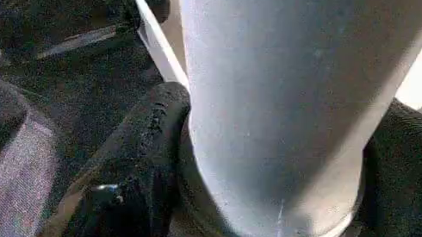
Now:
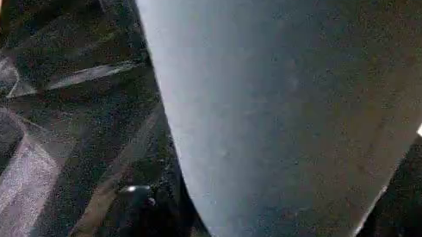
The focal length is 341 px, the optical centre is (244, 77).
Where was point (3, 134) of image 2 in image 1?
out of view
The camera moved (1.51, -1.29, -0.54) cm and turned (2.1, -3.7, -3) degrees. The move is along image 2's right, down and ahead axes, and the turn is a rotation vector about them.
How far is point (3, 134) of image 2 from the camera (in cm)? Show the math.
Match in image 1: out of view, so can't triangulate
Depth ≈ 15.4 cm
